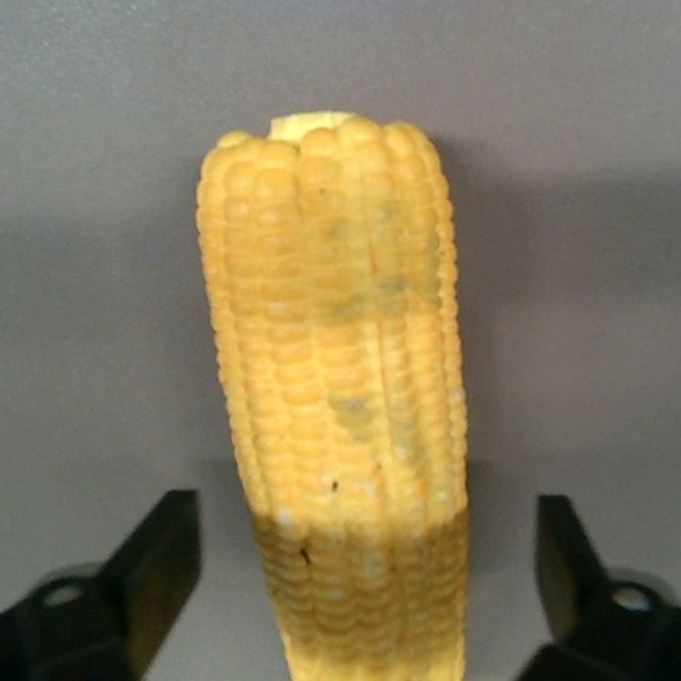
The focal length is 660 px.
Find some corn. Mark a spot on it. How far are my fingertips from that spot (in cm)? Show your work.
Where the fingertips would meet: at (373, 516), depth ≈ 16.4 cm
Corn: at (323, 215), depth ≈ 11.3 cm
Ahead = object depth - fingertip depth = 11.3 - 16.4 = -5.1 cm
Right of the fingertips ≈ -0.5 cm
Down from the fingertips ≈ -7.1 cm
Total distance = sqrt(ahead^2 + right^2 + down^2) = sqrt((-5.1)^2 + (-0.5)^2 + (-7.1)^2) = 8.8 cm
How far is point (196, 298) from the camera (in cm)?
16.2
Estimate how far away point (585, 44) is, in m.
0.145
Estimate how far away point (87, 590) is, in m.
0.112
